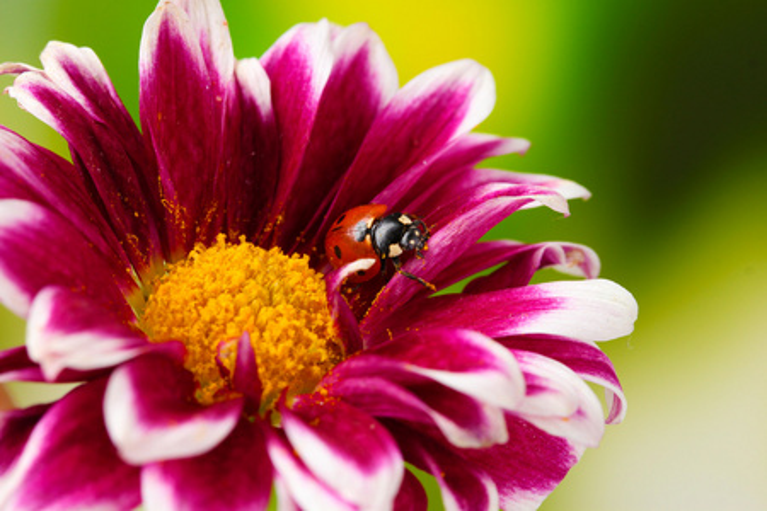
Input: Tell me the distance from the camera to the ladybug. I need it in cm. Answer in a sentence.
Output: The ladybug is at a depth of 8.5 centimetres.
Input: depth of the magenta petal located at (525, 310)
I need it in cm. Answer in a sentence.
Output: The scene depth at the magenta petal located at (525, 310) is 7.9 centimetres.
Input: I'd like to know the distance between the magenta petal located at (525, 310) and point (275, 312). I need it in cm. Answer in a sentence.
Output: Between the magenta petal located at (525, 310) and point (275, 312), the distance is 1.6 centimetres.
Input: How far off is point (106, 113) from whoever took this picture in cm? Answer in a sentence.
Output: From the lens, point (106, 113) is about 8.4 centimetres away.
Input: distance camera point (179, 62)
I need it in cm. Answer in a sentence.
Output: The camera is separated from point (179, 62) by 8.4 centimetres.
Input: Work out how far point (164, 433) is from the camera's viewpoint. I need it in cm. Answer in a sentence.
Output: From where the picture was taken, point (164, 433) is about 6.6 centimetres away.
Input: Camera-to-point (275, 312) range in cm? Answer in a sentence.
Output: The camera sees point (275, 312) at a depth of 8.5 centimetres.
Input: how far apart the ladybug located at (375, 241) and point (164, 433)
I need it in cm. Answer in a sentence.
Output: distance from the ladybug located at (375, 241) to point (164, 433) is roughly 2.3 centimetres
